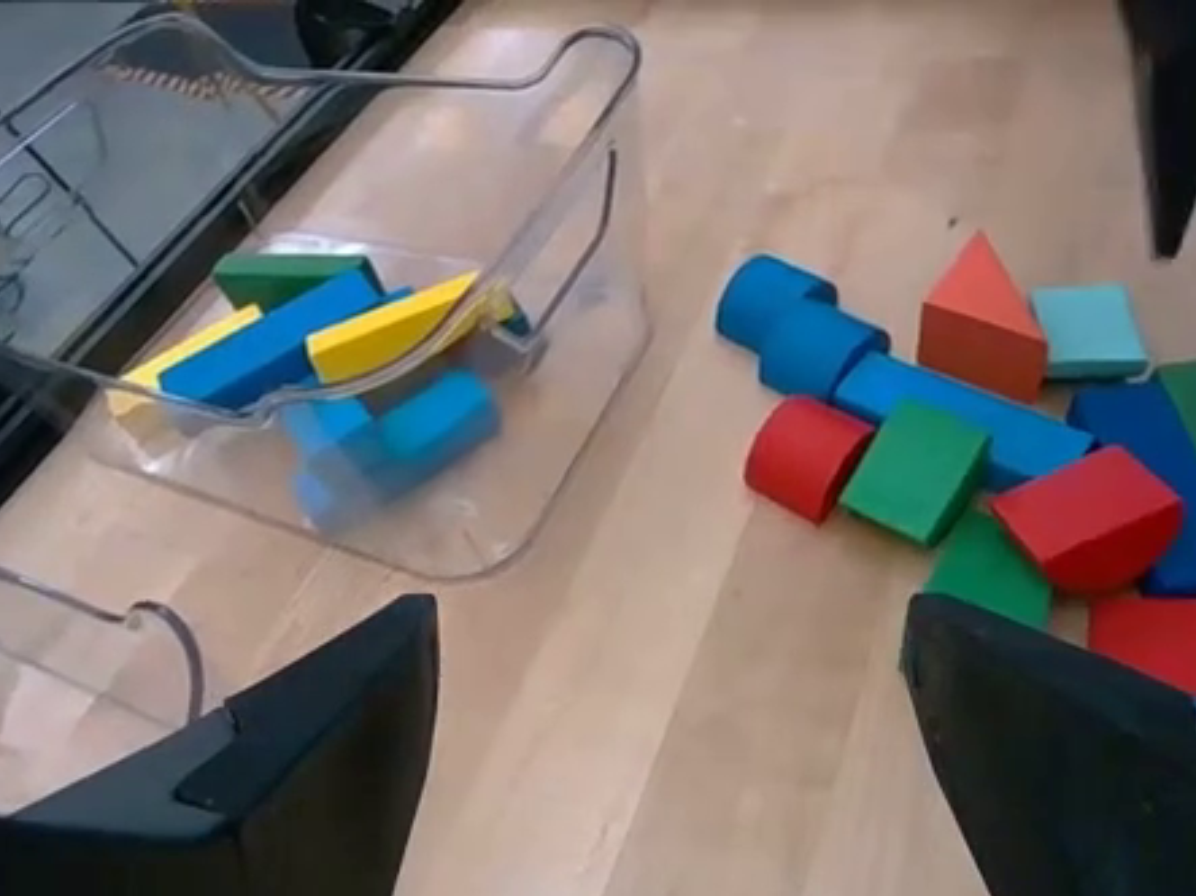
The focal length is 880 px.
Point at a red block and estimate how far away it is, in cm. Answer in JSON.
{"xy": [1092, 516], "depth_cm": 23.1}
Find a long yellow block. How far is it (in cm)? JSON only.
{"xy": [209, 336], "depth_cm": 36.4}
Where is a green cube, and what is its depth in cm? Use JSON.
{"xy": [989, 576], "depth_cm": 24.1}
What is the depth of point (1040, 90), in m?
0.390
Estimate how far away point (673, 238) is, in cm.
37.9
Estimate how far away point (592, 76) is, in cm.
47.9
